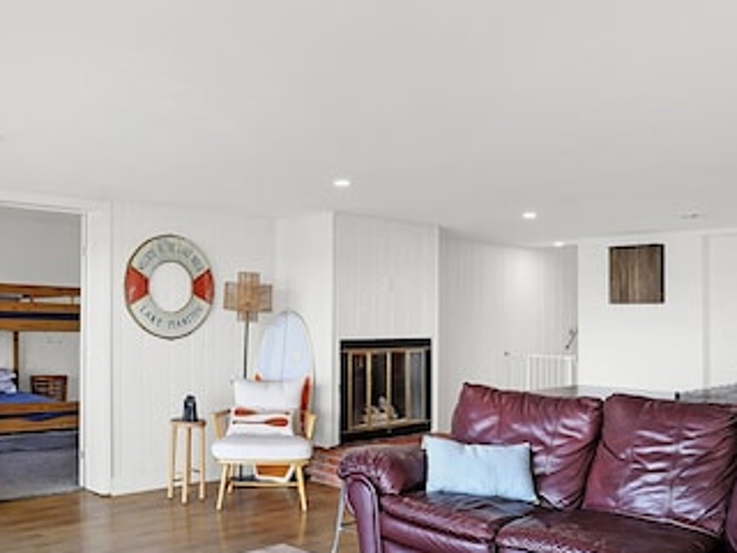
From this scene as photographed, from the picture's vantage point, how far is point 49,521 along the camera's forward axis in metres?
4.64

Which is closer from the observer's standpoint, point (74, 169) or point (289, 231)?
point (74, 169)

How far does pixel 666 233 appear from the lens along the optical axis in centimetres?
810

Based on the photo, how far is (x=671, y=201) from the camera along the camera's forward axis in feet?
19.6

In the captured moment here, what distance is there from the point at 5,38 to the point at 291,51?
0.92 metres

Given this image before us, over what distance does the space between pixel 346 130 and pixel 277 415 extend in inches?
106

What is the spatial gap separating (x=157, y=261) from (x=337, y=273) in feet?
4.86

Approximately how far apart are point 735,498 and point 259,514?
3.00 m

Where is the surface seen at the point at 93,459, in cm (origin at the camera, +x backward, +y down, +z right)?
(-554, 142, -213)

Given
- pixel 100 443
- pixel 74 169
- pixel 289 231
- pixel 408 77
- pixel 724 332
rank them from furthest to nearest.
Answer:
pixel 724 332 > pixel 289 231 > pixel 100 443 > pixel 74 169 > pixel 408 77

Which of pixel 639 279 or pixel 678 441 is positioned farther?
pixel 639 279

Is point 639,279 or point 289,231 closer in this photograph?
point 289,231

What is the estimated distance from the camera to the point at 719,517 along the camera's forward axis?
310 cm

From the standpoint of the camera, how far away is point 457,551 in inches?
126

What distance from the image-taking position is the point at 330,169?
449cm

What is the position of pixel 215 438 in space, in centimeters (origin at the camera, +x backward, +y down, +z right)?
(-573, 127, -121)

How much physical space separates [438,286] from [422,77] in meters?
4.99

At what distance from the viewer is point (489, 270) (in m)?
9.00

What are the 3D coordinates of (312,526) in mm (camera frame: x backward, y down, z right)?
(-4769, 1615, -376)

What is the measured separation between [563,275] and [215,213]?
18.2 ft

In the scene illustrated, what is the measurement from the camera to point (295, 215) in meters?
6.44

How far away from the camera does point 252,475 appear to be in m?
6.05

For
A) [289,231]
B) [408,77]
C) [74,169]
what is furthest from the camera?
[289,231]
